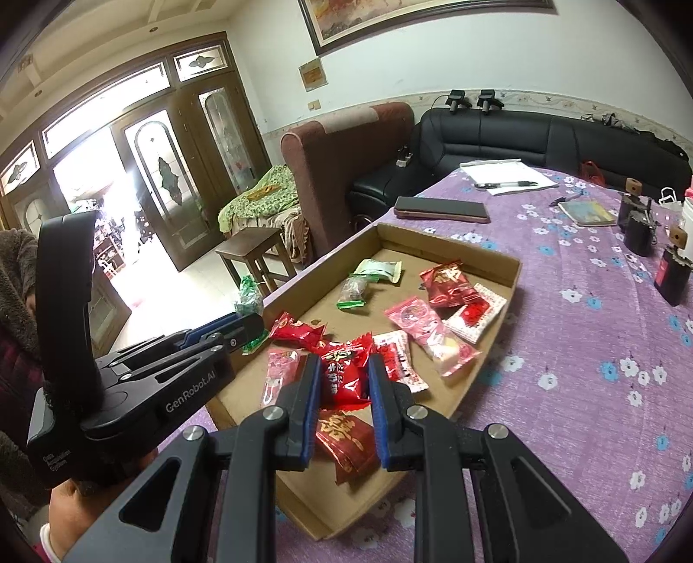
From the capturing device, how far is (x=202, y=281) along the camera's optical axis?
2.243 meters

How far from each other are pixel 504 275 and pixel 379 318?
0.149 metres

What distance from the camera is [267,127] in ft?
9.048

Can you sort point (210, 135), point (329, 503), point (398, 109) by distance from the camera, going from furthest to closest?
point (210, 135) → point (398, 109) → point (329, 503)

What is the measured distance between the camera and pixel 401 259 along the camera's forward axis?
1.133ft

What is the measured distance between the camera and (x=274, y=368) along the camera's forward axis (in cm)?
23.2

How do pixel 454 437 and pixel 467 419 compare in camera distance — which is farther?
pixel 467 419

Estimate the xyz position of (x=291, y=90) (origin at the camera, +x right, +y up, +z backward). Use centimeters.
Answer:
(-55.1, 206.1, -212.6)

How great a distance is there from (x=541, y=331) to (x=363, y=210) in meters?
1.283

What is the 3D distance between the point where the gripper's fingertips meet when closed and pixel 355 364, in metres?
0.014

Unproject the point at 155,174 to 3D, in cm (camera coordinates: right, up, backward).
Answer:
(-203.5, 125.6, -211.5)

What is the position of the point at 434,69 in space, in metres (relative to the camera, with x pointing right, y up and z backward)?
(0.590, 1.457, -1.223)

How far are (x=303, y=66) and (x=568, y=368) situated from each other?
110.01 inches

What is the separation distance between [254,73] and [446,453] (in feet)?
11.692

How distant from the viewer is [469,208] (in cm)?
39.7

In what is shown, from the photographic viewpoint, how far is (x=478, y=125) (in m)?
1.123

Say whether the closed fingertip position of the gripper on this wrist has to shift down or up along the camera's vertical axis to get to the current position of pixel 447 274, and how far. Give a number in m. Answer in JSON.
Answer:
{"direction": "up", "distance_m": 0.054}

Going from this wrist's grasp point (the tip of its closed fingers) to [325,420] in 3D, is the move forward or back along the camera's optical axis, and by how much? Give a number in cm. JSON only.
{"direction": "forward", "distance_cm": 4.5}

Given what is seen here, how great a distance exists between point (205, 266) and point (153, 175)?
1.219 metres

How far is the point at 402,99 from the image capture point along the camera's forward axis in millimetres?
1544

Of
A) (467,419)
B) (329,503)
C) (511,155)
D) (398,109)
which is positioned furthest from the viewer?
(398,109)

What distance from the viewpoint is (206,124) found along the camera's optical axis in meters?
2.308

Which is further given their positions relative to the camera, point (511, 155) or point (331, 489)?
point (511, 155)

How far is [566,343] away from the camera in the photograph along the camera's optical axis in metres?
0.185

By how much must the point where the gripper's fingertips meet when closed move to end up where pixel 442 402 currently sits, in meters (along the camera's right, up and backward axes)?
(0.076, -0.052, -0.058)

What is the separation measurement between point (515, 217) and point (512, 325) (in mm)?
242

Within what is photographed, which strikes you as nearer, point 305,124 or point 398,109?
point 305,124
